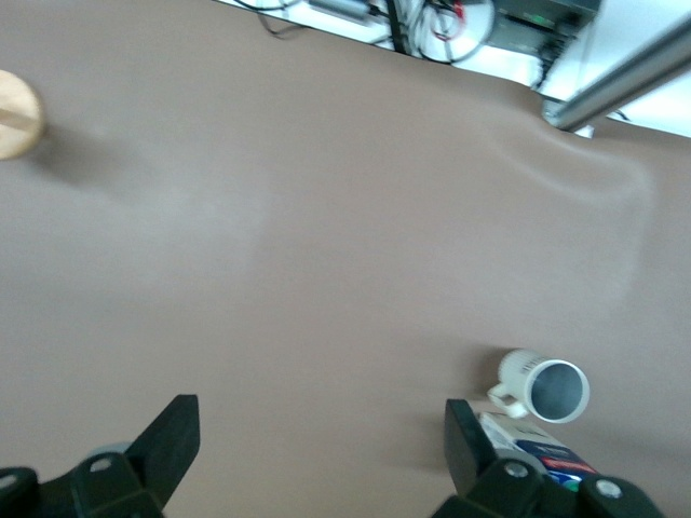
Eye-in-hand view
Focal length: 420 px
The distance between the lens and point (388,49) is 25.3 inches.
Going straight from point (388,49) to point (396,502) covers 27.4 inches.
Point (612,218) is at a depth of 25.8 inches.
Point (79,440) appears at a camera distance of 24.2 inches.
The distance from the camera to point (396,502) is 24.9 inches.
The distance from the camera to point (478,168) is 25.4 inches.
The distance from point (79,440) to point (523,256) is 28.5 inches.
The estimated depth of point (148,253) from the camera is 24.5 inches.
